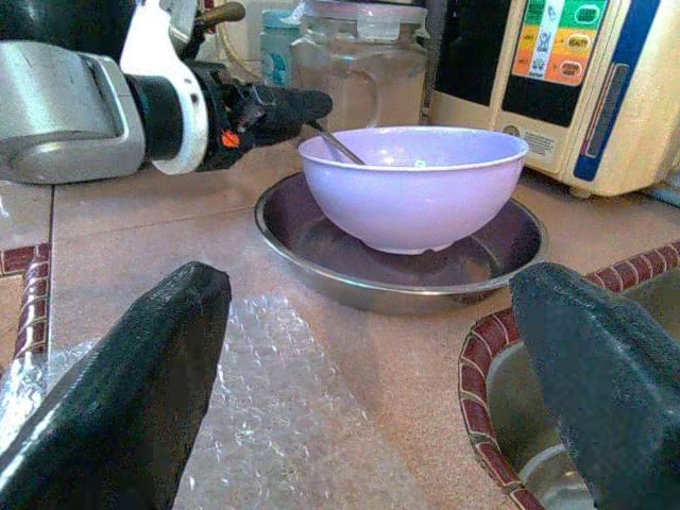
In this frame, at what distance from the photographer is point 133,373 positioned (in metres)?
0.060

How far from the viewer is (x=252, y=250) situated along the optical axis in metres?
0.284

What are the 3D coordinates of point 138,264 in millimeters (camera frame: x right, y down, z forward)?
(-125, 9, 264)

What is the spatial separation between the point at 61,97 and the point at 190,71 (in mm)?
70

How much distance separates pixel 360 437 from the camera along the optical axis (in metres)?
0.166

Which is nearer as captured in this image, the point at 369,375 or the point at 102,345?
the point at 102,345

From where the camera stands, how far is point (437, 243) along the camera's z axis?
251 mm

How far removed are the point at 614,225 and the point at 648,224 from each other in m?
0.032

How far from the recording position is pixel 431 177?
21.3 centimetres

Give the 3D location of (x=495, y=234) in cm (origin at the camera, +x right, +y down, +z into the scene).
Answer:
(10.6, -1.0, 28.8)

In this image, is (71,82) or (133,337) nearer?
(133,337)

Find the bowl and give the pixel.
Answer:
[413,187]

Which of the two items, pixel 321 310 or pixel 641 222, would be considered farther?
pixel 641 222

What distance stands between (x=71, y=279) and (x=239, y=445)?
157 mm

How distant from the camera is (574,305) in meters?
0.076

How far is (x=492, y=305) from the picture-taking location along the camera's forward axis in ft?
0.801

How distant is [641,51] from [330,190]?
249 mm

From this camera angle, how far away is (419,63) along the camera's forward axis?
15.90 inches
